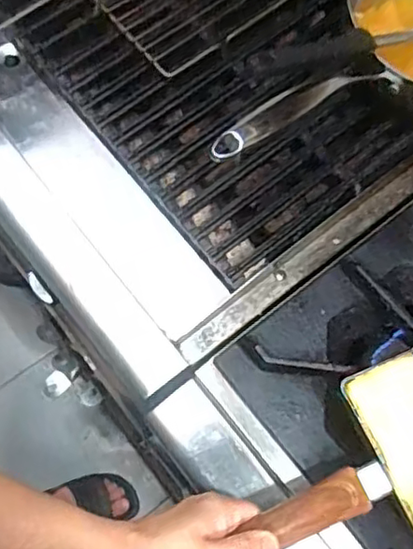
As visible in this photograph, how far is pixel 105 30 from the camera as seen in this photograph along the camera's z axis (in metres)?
0.64

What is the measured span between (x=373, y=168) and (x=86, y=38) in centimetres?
32.2

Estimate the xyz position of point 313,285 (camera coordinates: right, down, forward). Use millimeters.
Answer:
(99, 10, 576)

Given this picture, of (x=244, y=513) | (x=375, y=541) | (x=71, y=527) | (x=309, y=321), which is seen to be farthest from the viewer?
(x=309, y=321)

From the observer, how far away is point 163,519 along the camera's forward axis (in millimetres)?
426

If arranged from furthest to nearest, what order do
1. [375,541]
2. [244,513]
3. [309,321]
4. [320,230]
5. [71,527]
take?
[320,230] > [309,321] > [375,541] > [244,513] > [71,527]

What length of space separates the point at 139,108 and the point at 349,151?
215mm

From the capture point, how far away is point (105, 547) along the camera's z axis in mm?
400

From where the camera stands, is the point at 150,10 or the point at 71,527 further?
the point at 150,10

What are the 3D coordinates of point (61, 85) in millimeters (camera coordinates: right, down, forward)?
(-151, -197, 642)

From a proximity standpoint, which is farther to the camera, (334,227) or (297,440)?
(334,227)

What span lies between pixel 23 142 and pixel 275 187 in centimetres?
27.0

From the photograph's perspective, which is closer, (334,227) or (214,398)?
(214,398)

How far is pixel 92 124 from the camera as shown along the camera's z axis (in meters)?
0.62

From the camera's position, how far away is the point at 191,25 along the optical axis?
0.64 m

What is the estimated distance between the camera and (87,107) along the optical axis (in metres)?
0.63

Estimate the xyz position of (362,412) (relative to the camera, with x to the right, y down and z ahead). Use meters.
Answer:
(0.122, 0.108, 0.488)

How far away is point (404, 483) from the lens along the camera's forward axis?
1.534 feet

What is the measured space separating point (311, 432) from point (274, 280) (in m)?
0.15

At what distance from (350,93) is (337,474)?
364 mm

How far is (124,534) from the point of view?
40.9 cm

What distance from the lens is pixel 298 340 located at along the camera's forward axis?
0.56 meters

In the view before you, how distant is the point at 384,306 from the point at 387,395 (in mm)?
108
